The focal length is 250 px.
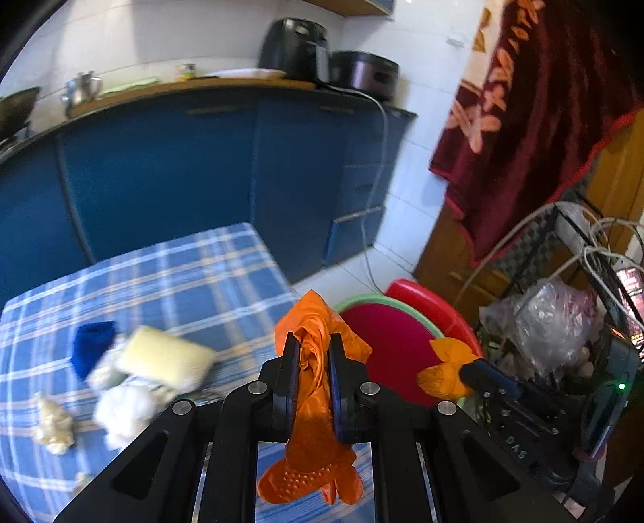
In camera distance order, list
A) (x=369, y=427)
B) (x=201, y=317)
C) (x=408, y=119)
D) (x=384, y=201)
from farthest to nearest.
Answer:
(x=384, y=201) > (x=408, y=119) > (x=201, y=317) > (x=369, y=427)

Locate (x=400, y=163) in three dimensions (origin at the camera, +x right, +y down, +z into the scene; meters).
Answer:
(0.404, -0.538, 1.065)

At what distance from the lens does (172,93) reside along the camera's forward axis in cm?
33.4

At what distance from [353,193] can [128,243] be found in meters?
0.83

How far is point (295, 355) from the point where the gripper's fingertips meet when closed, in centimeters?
3.7

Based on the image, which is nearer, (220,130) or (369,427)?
(369,427)

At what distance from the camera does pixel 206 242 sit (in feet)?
1.19

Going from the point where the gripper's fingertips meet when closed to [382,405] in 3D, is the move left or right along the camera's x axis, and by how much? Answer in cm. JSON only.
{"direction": "right", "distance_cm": 2.0}

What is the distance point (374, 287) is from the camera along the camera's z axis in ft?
3.81

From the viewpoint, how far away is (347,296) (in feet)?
3.61

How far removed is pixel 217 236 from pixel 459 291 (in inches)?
40.12

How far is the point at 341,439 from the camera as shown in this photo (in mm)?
63

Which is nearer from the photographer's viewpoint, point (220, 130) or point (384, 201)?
point (220, 130)

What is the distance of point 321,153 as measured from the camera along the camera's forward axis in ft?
2.40

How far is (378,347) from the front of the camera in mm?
470

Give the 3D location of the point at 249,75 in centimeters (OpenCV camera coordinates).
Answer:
(-18.2, -54.1, 49.6)

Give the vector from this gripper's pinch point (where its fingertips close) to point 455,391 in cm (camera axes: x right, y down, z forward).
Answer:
(12.7, 7.2, 5.5)

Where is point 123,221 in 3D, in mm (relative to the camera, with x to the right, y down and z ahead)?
(-430, -119, 422)

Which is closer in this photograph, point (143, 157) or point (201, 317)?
point (201, 317)

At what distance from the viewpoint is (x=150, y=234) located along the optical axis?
0.49 metres

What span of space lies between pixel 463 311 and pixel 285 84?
1.13 m

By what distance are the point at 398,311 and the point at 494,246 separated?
625mm

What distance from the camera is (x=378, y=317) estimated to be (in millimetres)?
432

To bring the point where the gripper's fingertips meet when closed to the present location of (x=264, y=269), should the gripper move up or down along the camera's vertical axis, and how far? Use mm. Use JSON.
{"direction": "up", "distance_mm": 43}

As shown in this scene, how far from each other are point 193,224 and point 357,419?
0.63 meters

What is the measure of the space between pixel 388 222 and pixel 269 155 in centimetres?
83.1

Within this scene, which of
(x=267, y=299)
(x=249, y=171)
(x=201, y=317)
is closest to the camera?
(x=201, y=317)
